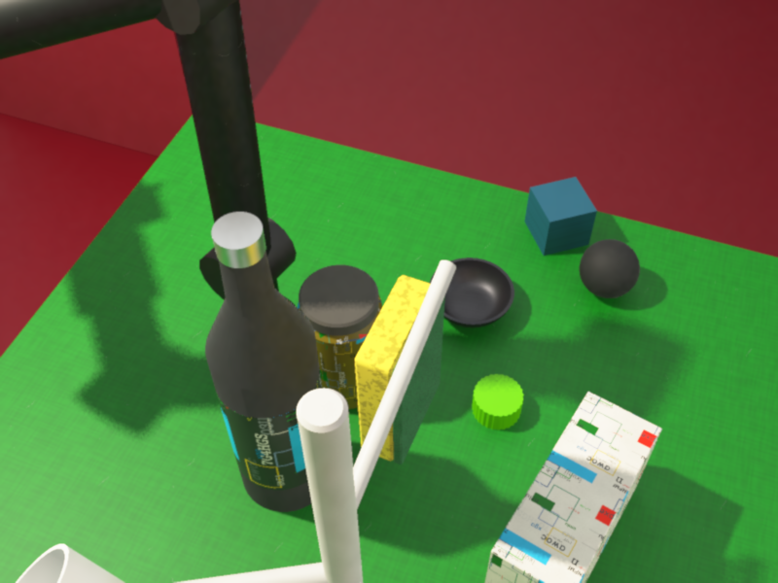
- I'd like the distance from the camera to the sponge at column 384, row 363. Measure in cm.
- 50.4 cm or so.
- What's the extra depth of the bowl at column 477, row 293 beyond the point at column 733, row 547, in cm?
- Roughly 15.9 cm farther from the camera.
- whether the bottle at column 261, row 367 is farther from the viewer than the cube at column 559, row 216
Return a boolean.
- false
- How far is the point at column 251, row 313 from where the picture was taken, in cm?
- The depth is 56.9 cm.
